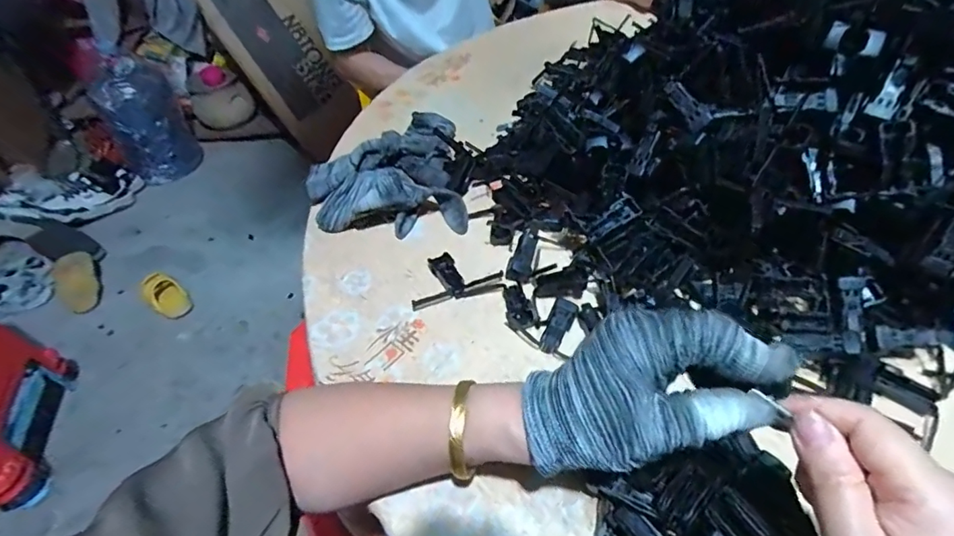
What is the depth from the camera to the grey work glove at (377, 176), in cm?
52.8
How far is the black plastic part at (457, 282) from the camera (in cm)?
43.2
